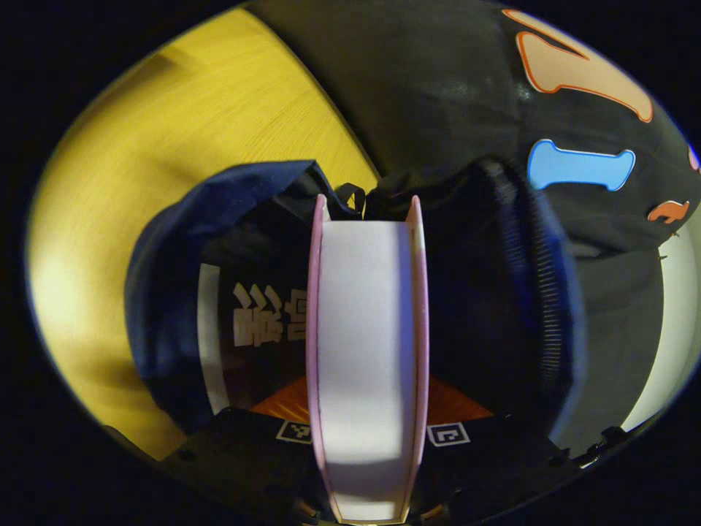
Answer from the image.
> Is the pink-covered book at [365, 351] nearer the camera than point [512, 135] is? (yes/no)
yes
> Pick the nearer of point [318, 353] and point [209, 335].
point [318, 353]
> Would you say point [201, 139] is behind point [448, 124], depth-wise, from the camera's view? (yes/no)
no
